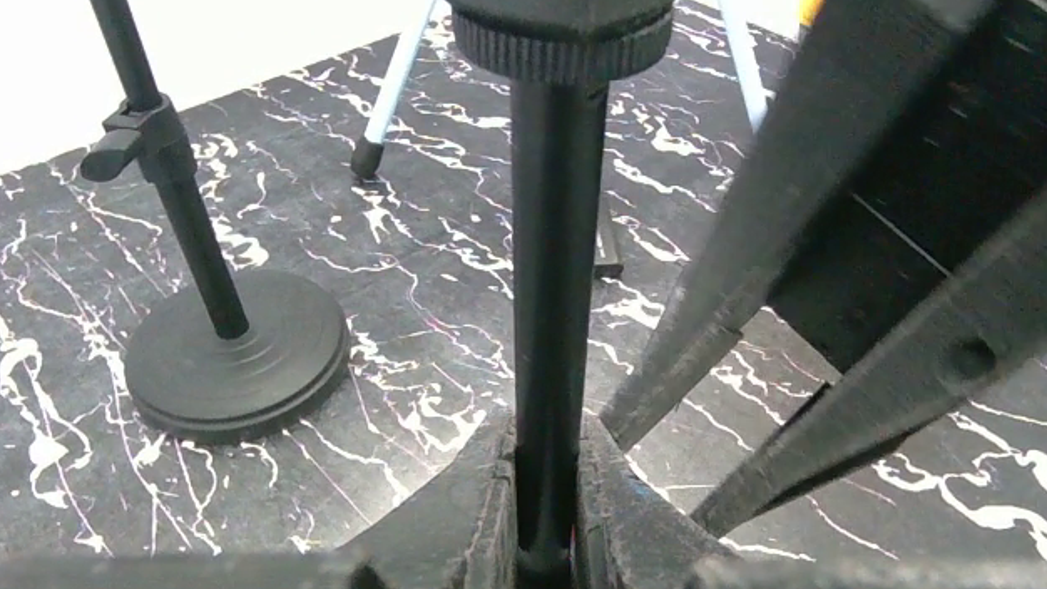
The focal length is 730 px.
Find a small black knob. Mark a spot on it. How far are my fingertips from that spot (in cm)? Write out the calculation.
Where the fingertips would meet: at (547, 426), depth ≈ 14.9 cm
Small black knob: at (111, 156), depth ≈ 26.1 cm
Ahead = object depth - fingertip depth = 26.1 - 14.9 = 11.2 cm
Right of the fingertips ≈ -16.1 cm
Down from the fingertips ≈ -8.4 cm
Distance = √(ahead² + right² + down²) = √(11.2² + (-16.1)² + (-8.4)²) = 21.3 cm
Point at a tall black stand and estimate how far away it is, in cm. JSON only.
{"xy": [234, 365], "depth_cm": 35.9}
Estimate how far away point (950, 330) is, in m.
0.12
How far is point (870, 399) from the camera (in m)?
0.13
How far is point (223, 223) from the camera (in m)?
0.46
